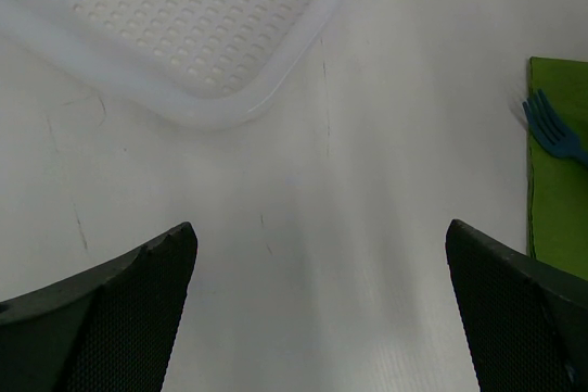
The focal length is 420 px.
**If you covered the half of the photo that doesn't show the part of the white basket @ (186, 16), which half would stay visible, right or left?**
left

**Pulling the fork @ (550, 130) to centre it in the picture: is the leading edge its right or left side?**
left

